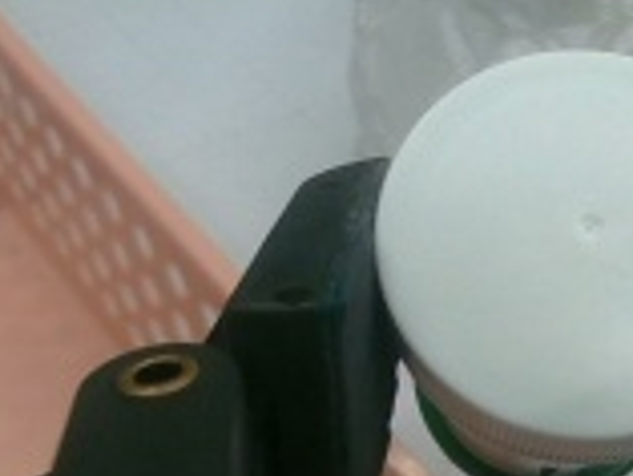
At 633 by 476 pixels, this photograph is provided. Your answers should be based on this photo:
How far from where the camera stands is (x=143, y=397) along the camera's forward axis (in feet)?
0.255

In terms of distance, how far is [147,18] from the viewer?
0.412 meters

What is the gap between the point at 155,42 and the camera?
1.306 feet

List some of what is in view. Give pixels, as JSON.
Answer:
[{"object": "white-capped bottle", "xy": [582, 304]}]

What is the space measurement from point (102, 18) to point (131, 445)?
36.4 cm

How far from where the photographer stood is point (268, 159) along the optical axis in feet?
1.124

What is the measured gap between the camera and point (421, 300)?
8.7 cm

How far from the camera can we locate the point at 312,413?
82 mm

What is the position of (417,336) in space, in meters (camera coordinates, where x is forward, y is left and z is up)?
(0.088, -0.010, -0.010)

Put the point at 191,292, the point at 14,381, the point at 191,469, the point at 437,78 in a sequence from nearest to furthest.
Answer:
the point at 191,469, the point at 191,292, the point at 437,78, the point at 14,381

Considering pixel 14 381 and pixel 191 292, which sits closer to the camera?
pixel 191 292

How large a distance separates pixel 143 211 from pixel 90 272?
6.6cm

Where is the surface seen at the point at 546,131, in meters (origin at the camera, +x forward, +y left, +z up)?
(0.083, -0.022, 0.010)

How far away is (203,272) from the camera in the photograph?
19.1cm

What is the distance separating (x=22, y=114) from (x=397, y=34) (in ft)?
0.337

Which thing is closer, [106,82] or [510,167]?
[510,167]

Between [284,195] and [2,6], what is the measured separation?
17.1cm

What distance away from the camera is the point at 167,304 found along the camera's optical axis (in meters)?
0.220
